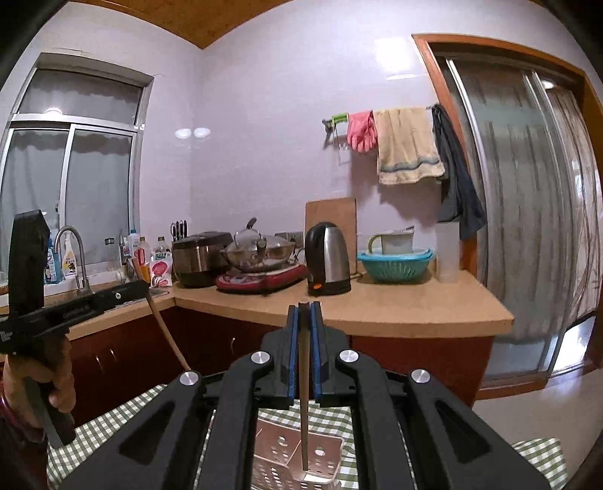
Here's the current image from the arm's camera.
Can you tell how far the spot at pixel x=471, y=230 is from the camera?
74.9cm
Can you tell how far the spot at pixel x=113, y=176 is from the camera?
113.5cm
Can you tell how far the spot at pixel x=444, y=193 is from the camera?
83.0cm
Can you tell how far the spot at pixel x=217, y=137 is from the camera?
139.7cm
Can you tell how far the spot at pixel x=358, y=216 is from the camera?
105.6cm
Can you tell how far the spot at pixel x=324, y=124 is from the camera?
106.9cm
